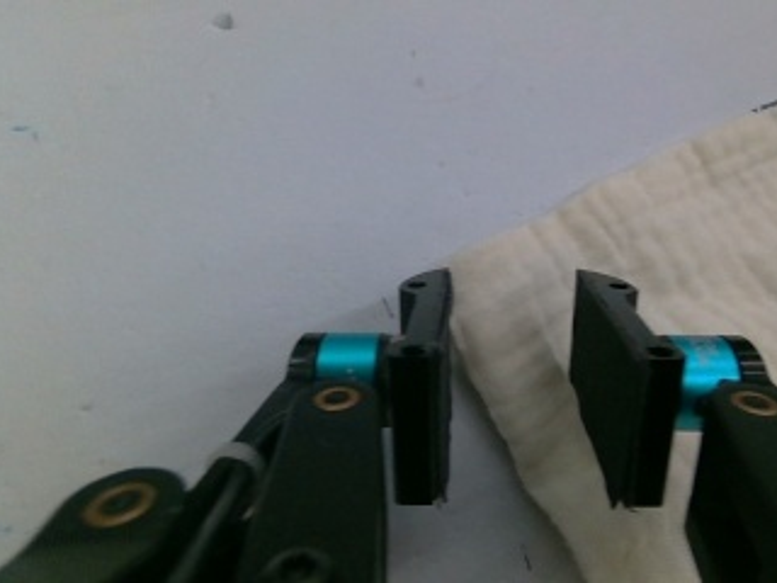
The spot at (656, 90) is zero inches above the table.
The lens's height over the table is four inches.
